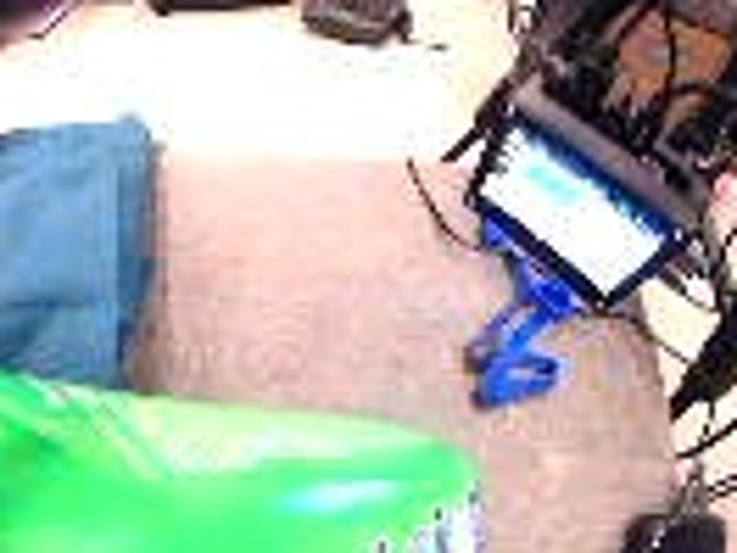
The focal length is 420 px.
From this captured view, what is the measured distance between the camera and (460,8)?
1480 mm

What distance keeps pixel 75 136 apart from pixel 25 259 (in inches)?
7.28

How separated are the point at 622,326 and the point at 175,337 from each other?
0.30m

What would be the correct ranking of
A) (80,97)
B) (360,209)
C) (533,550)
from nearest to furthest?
(533,550), (360,209), (80,97)

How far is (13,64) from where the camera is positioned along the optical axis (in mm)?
1141

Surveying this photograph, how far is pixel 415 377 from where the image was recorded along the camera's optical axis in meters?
0.26

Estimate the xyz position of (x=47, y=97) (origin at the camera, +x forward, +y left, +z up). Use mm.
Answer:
(1056, 1049, 591)

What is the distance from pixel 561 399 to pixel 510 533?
3.41 inches

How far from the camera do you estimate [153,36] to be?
4.093 ft

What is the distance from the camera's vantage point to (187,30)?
4.166 ft

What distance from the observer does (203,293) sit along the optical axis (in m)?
0.26

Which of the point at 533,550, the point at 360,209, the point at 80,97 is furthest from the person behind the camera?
the point at 80,97

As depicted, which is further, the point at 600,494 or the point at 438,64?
the point at 438,64

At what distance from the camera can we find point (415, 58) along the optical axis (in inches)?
50.16

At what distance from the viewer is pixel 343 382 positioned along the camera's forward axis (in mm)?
248

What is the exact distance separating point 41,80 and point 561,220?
1646mm

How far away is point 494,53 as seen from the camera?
1336 millimetres

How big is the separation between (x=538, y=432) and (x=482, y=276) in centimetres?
10.8

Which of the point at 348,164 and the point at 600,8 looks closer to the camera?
the point at 600,8

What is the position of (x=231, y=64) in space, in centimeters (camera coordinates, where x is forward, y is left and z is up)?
(119.1, 41.7, 68.0)

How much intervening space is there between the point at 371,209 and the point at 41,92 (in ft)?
4.76

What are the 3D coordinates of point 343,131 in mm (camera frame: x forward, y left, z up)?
(1089, 59, 387)

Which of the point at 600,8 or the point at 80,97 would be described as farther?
the point at 80,97
